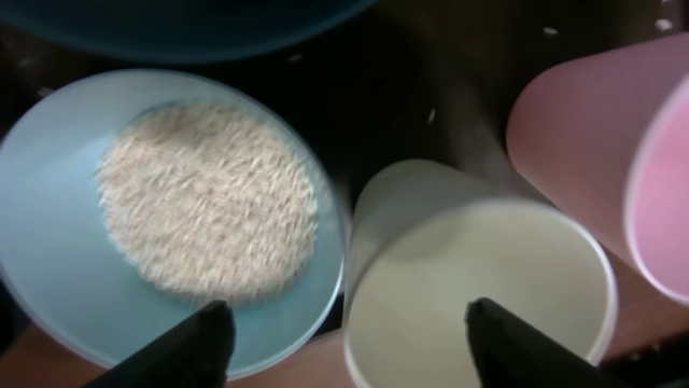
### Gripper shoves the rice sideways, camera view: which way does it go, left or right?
left

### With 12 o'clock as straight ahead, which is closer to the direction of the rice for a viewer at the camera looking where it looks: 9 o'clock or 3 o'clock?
9 o'clock

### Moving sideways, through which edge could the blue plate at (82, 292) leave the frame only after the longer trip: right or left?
right

